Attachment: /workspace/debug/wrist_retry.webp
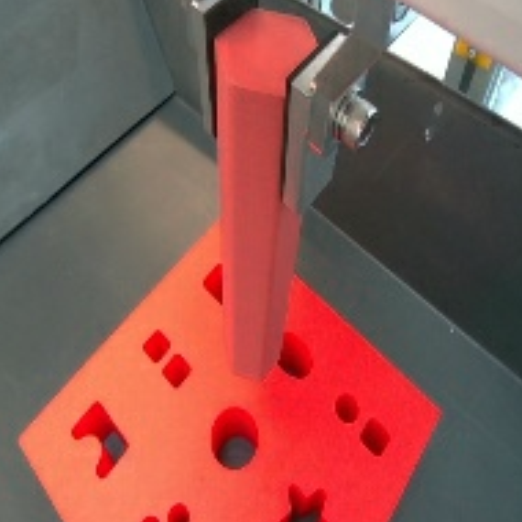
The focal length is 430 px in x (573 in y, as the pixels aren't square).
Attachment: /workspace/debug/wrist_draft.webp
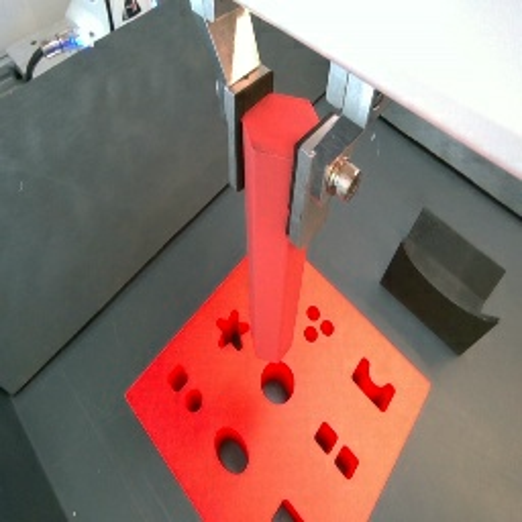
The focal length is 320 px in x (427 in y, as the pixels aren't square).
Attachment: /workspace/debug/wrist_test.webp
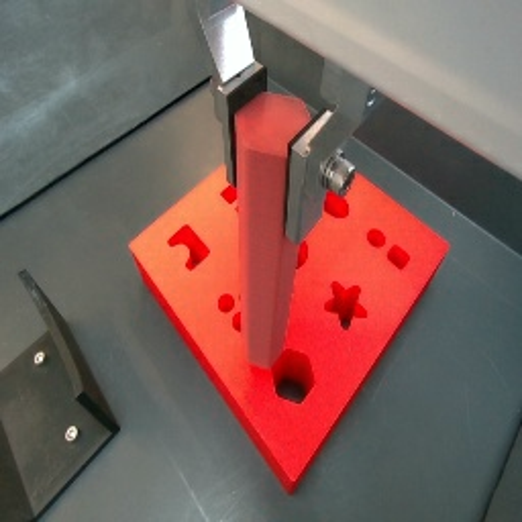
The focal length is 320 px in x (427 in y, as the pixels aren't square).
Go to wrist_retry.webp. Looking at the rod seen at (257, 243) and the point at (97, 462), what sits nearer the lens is the rod seen at (257, 243).
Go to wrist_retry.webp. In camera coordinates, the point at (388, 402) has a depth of 333 millimeters.
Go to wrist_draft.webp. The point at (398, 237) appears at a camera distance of 475 millimeters.
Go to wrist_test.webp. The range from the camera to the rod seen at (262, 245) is 150 millimeters.
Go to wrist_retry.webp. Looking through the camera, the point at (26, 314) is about 418 millimeters away.
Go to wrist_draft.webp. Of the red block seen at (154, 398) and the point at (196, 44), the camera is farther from the point at (196, 44).
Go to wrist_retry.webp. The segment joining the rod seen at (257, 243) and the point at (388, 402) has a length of 217 millimeters.
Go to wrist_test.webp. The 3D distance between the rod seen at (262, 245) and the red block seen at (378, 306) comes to 170 millimeters.
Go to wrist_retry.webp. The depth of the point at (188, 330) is 356 millimeters.
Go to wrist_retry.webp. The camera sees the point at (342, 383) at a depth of 339 millimeters.
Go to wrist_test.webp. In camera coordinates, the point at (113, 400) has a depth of 298 millimeters.
